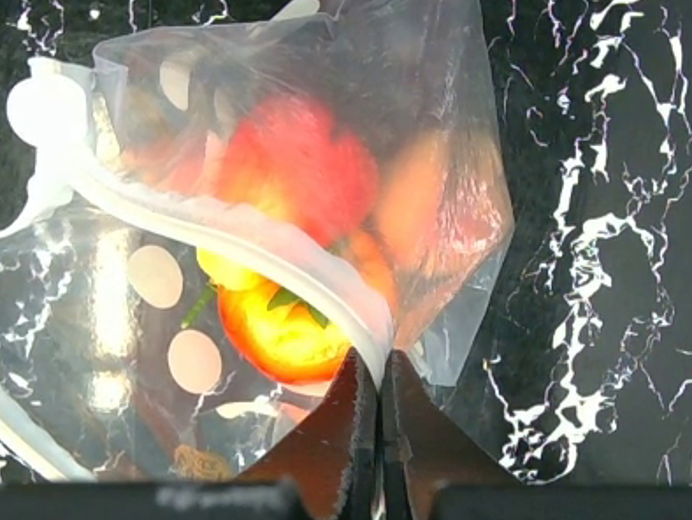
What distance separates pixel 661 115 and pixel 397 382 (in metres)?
0.312

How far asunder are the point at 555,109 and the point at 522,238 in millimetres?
73

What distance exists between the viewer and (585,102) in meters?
0.367

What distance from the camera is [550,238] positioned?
0.386 m

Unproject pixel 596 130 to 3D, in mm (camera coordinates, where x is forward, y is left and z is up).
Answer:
(371, -137, 71)

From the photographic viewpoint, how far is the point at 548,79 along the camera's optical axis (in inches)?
14.35

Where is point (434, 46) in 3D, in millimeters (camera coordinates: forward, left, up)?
(356, -46, 110)

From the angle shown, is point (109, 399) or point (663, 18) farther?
point (109, 399)

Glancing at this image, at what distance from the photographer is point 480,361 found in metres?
0.407

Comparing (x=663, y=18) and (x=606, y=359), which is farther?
(x=606, y=359)

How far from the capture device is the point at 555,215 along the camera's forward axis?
0.383 m

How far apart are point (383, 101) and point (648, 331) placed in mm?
209

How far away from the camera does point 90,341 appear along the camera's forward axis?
400 mm

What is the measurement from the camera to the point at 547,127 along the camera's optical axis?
1.217 feet

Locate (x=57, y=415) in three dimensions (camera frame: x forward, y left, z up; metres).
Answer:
(0.416, 0.172, -0.093)

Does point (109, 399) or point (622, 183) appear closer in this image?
point (622, 183)

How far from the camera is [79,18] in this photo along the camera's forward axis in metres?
0.362

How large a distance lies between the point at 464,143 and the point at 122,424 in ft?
0.841

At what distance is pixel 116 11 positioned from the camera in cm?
36.1

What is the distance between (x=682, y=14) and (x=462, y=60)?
0.391ft

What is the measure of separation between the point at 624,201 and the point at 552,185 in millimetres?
43
